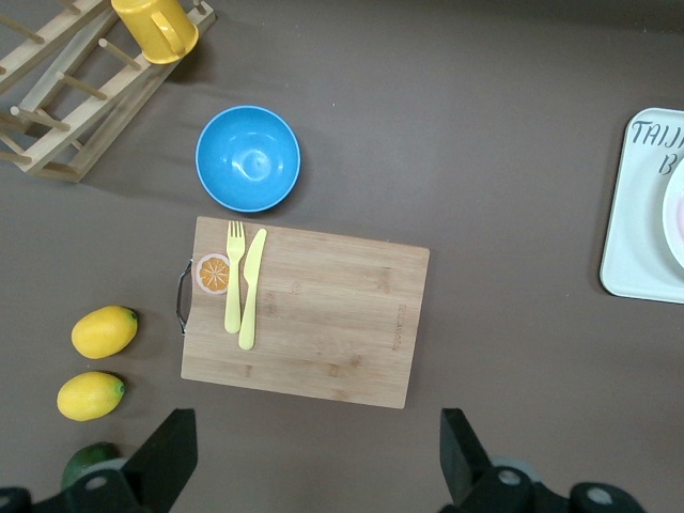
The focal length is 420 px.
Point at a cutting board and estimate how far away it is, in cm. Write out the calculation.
Location: (340, 298)
Edge pixels: (193, 297), (416, 329)
Apparent span = √((416 − 193)² + (329 − 297)²) = 225 px
True span ≈ 32.3 cm
Depth = focal length × true span ÷ apparent span = 420 × 32.3 ÷ 225 = 60.3 cm
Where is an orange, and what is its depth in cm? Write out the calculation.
Location: (212, 267)
Edge pixels: (212, 253), (212, 293)
Apparent span = 293 − 253 = 40 px
True span ≈ 5.6 cm
Depth = focal length × true span ÷ apparent span = 420 × 5.6 ÷ 40 = 58.8 cm
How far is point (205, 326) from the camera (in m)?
0.595
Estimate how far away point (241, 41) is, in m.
0.568
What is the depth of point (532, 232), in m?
0.595
